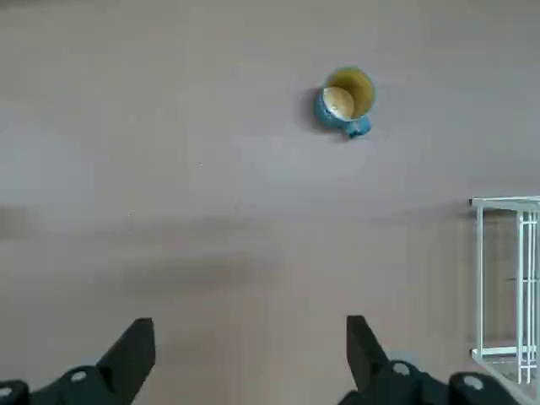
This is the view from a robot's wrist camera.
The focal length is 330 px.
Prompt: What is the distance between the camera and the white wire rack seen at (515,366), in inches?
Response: It's about 24.8 in away.

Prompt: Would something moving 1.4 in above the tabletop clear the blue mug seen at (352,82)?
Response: no

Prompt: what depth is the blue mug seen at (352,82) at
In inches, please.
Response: About 21.2 in.

